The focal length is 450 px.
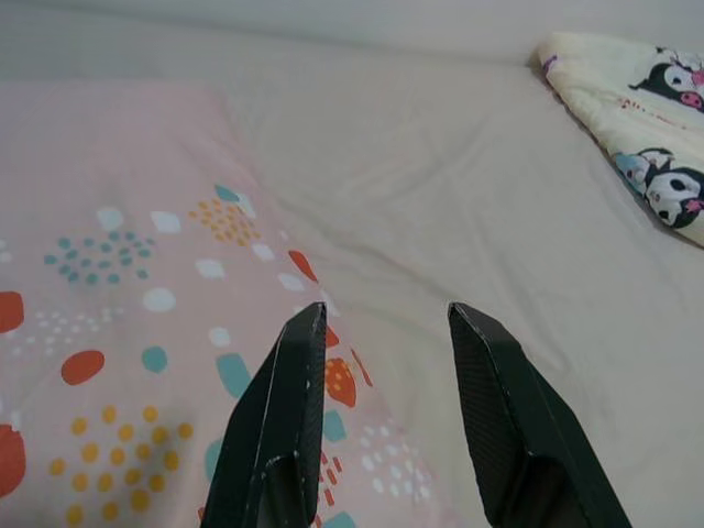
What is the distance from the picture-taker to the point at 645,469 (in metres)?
0.44

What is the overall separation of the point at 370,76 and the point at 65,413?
750 mm

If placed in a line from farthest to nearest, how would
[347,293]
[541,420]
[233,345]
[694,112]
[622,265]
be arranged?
[694,112] → [622,265] → [347,293] → [233,345] → [541,420]

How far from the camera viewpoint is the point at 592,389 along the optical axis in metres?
0.48

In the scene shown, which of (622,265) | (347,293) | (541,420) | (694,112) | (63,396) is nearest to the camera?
(541,420)

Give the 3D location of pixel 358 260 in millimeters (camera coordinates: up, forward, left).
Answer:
(-1, 521, -4)

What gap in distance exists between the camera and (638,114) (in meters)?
0.84

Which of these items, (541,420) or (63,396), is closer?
(541,420)

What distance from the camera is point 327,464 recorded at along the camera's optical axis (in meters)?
0.24

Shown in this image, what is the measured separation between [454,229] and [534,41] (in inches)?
22.57

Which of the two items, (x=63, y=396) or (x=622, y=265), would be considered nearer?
(x=63, y=396)

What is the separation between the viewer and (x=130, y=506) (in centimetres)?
20.2

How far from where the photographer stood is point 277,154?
0.61 m

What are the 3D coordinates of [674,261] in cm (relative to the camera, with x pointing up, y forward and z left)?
(-0.3, 65.6, -47.7)

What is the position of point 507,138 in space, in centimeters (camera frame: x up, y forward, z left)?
(21.5, 78.5, -27.2)

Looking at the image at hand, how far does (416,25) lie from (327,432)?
0.82m

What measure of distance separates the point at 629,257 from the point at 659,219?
0.14 metres

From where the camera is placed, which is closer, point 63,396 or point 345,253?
point 63,396

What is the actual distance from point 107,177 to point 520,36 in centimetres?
86.8

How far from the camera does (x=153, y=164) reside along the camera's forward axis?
36.2 centimetres

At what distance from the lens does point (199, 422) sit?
0.752ft

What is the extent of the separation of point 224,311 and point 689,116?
39.94 inches

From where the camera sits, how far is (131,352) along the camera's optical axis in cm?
24.3
